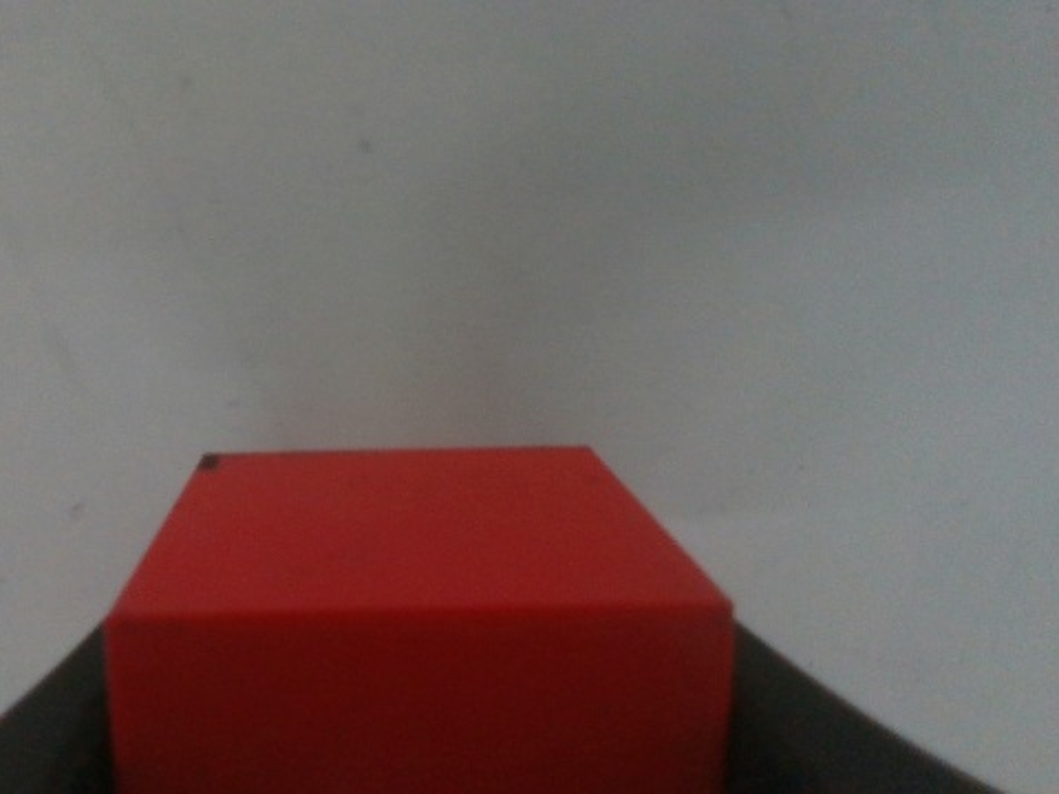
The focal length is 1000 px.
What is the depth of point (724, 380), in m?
0.166
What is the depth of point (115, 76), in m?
0.155
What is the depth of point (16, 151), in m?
0.155
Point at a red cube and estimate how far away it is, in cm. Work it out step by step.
Pixel: (418, 618)
Edges: (107, 620), (731, 620)
Span in the image = 731 - 107 = 624 px
Physical span ~ 5.8 cm
Distance from the camera = focal length * physical span / span in the image = 1000 * 5.8 / 624 = 9.3 cm
